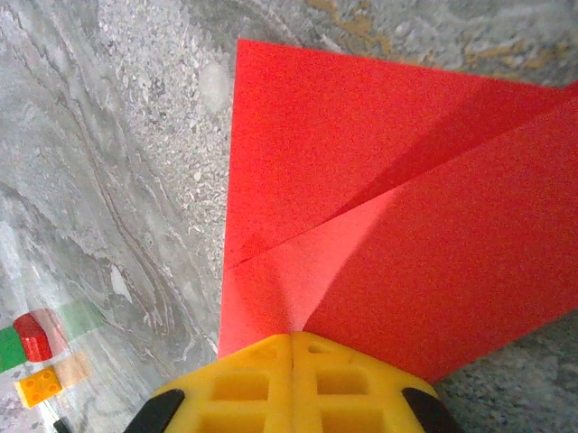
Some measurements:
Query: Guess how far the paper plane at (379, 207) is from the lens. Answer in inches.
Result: approximately 2.6 inches
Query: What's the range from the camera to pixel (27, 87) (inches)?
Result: approximately 7.5 inches
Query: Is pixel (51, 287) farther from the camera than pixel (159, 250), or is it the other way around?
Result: pixel (51, 287)
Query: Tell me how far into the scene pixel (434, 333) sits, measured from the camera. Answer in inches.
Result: approximately 2.5 inches
